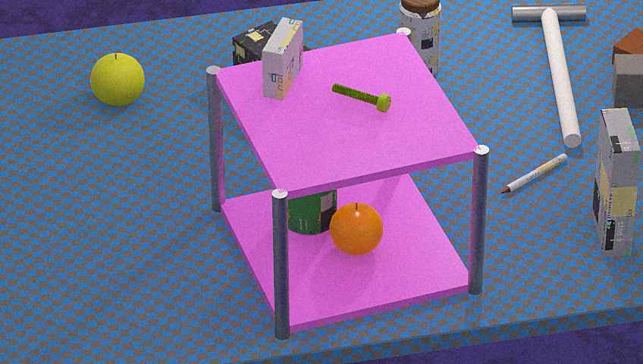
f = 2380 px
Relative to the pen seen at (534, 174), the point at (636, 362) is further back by 1.10 metres.
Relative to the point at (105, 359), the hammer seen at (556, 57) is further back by 0.47 metres.
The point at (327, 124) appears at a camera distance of 3.00 metres.
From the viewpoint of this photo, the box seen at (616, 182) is 3.07 metres away.
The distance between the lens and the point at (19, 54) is 3.52 metres.
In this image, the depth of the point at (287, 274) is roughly 2.96 metres.
